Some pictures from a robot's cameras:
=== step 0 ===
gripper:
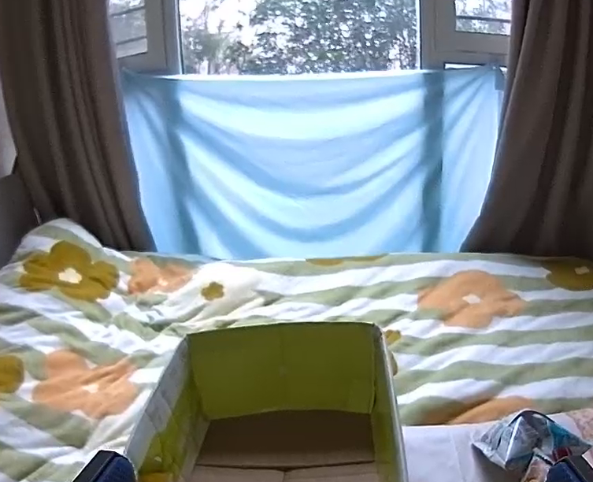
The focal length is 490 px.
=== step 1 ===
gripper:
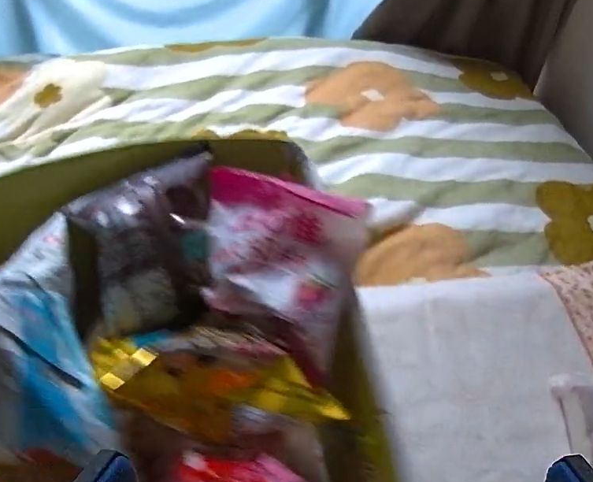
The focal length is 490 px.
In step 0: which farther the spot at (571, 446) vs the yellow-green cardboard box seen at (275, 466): The yellow-green cardboard box seen at (275, 466).
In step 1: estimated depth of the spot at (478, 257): 726 millimetres.
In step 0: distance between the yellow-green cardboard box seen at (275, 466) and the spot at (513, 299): 916 millimetres.
